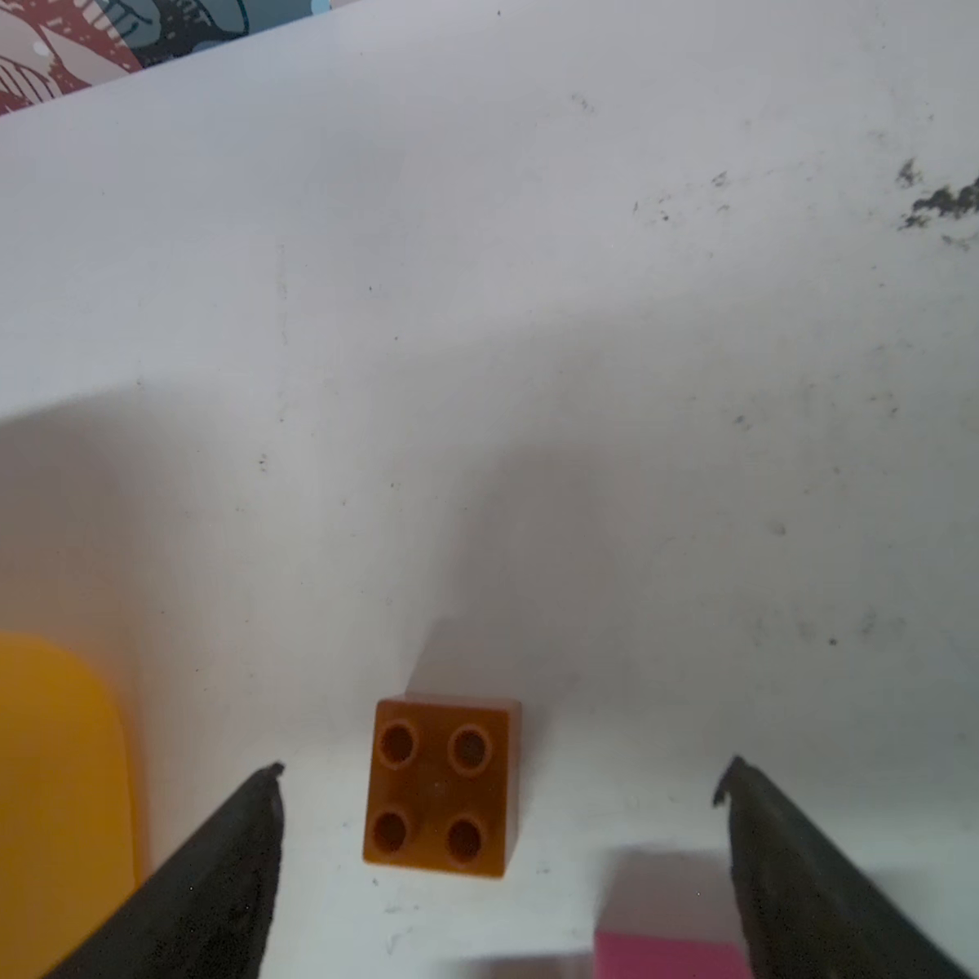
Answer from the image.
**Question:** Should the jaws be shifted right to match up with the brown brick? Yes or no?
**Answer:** no

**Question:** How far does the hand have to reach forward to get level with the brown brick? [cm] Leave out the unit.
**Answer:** 1.7

